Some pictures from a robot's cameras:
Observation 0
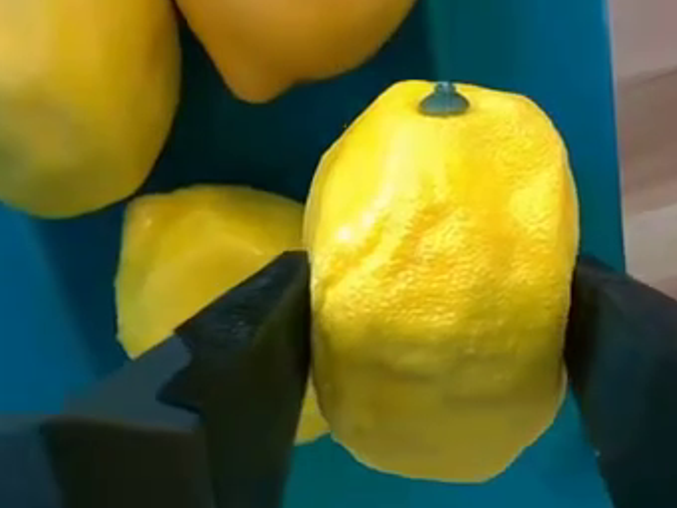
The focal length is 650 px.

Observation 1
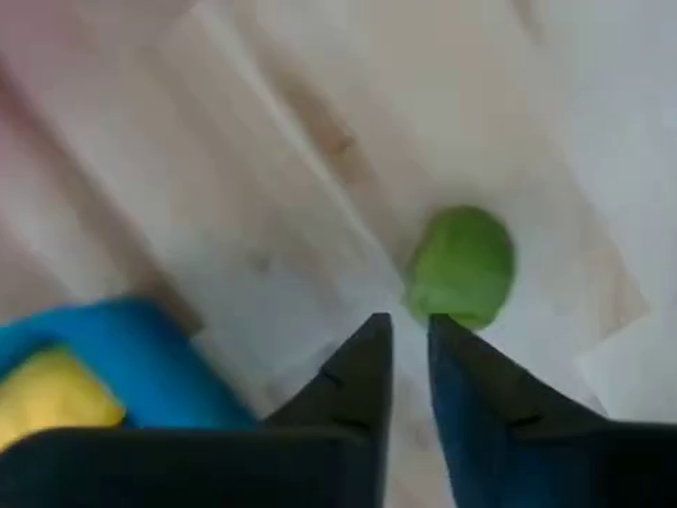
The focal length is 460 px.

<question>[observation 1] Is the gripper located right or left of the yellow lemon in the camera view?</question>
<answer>right</answer>
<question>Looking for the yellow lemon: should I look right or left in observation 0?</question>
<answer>right</answer>
